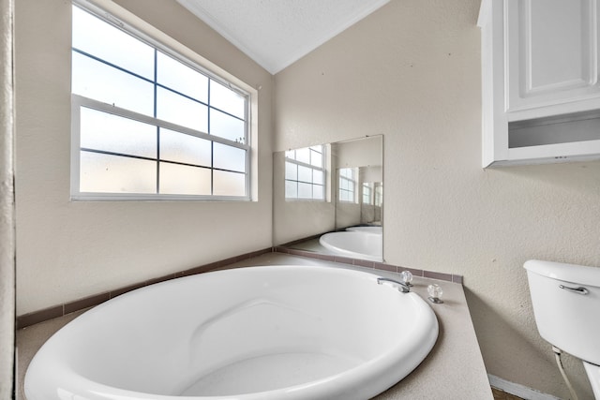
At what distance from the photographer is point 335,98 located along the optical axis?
68.6 inches

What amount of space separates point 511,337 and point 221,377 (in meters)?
1.53

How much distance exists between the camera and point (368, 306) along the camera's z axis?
124cm

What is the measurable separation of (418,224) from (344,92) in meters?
1.07

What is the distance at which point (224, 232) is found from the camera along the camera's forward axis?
162 cm

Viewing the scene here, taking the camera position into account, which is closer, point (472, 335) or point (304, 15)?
point (472, 335)

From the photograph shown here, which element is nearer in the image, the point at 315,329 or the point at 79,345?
the point at 79,345

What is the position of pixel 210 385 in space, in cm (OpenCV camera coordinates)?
(-44, 90, 111)

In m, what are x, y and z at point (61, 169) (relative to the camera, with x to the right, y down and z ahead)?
(-0.99, -0.13, 0.94)

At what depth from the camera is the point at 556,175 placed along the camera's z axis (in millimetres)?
1110

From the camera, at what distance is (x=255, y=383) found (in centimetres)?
114

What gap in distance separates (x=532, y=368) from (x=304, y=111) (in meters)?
2.12

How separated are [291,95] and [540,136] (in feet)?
5.34

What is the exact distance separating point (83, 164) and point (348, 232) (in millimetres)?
1600

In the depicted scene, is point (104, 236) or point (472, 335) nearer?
point (472, 335)

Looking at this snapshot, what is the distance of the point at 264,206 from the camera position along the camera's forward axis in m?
2.00

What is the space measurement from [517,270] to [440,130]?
850mm

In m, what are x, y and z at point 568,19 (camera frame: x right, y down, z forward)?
(1.03, -0.69, 0.87)

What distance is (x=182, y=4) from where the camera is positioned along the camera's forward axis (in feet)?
4.39

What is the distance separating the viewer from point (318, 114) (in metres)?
1.83

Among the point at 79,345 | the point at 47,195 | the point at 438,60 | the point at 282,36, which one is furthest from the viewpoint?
the point at 282,36

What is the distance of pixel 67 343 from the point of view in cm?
73

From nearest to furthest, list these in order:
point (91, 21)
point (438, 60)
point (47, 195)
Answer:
point (47, 195) < point (91, 21) < point (438, 60)
